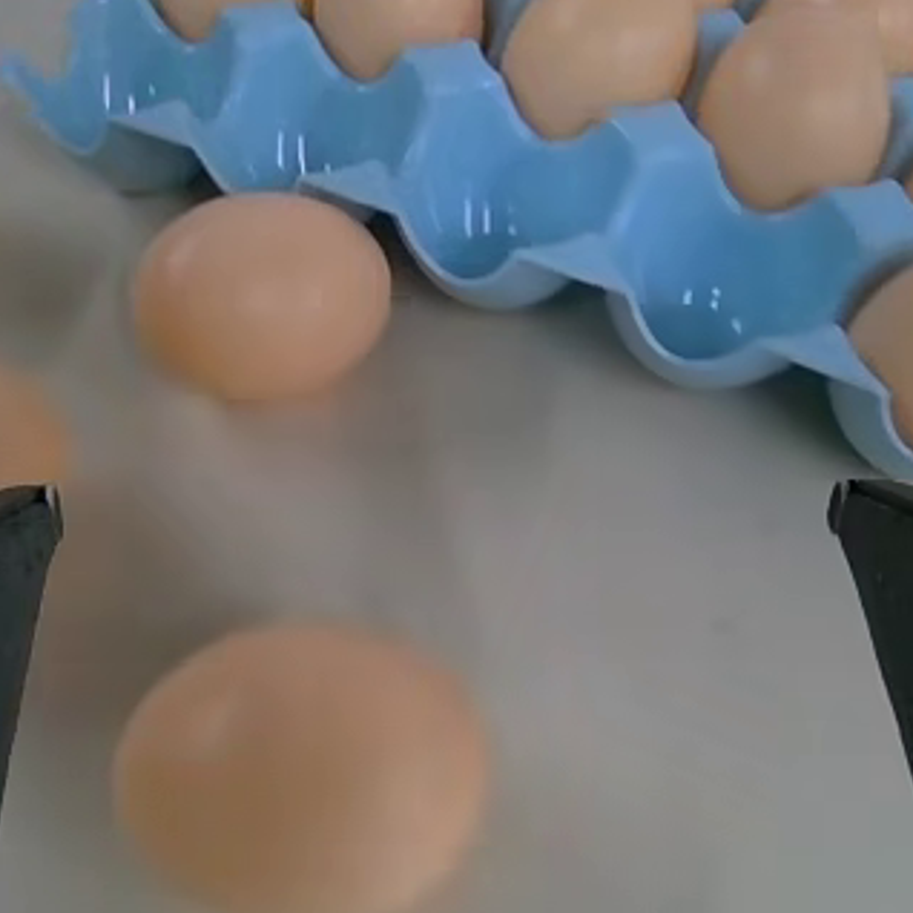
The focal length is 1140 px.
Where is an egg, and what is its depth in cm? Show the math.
Pixel: (300, 776)
Edges: (116, 779), (486, 779)
Size in the image = 486 - 116 = 370 px
Real size ≈ 4.9 cm
Depth = focal length * real size / size in the image = 1140 * 4.9 / 370 = 15.1 cm
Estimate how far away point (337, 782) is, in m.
0.142
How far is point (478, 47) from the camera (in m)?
0.256
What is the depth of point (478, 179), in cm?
25.2
